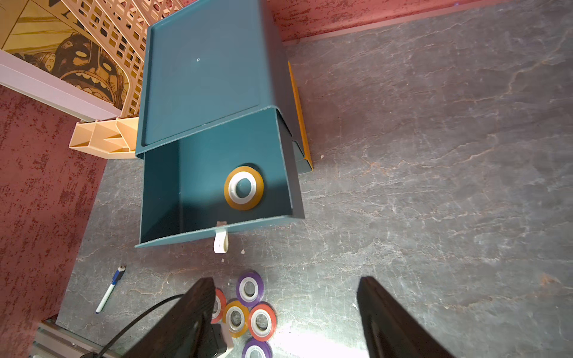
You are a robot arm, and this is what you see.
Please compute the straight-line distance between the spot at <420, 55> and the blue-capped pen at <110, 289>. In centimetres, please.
83.8 centimetres

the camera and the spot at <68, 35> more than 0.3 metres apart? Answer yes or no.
Yes

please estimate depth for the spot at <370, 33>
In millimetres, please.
444 millimetres

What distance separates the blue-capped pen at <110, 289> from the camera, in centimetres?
48.0 centimetres

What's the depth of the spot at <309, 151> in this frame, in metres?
0.400 metres

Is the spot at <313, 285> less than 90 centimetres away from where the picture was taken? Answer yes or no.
Yes

